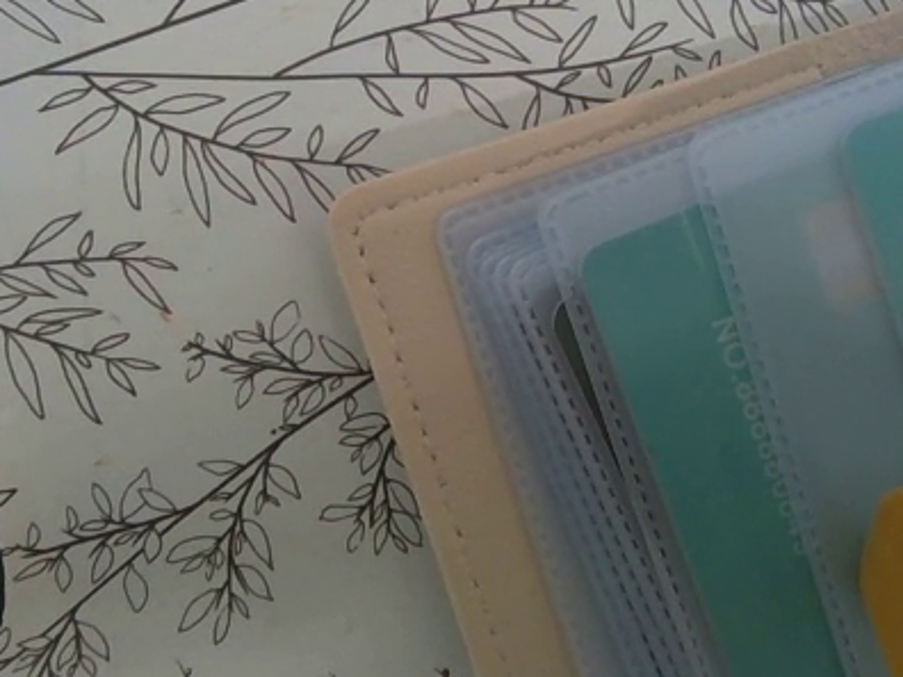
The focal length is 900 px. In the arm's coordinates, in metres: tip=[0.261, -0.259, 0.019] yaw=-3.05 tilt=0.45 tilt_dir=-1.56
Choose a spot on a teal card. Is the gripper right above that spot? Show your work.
Teal card: pixel (651, 283)
Where the gripper would land: (425, 512)
Gap right in the image ≈ 0.023 m
Gap up in the image ≈ 0.026 m
Image right, in the arm's axes = (cos(yaw), sin(yaw)) = (cos(-3.05), sin(-3.05)) = (-0.996, -0.091)
Image up, in the arm's axes = (-sin(yaw), cos(yaw)) = (0.091, -0.996)
Move = gap right · image right + gap up · image up = 0.023 · (-0.996, -0.091) + 0.026 · (0.091, -0.996) = (-0.021, -0.028) m
Target = tip + move = (0.261, -0.259) + (-0.021, -0.028) = (0.240, -0.287) m
Distance to move = √((-0.021)² + (-0.028)²) = 0.035 m
Lined up (within 0.02 m)? 0.035 ≥ 0.02, so no
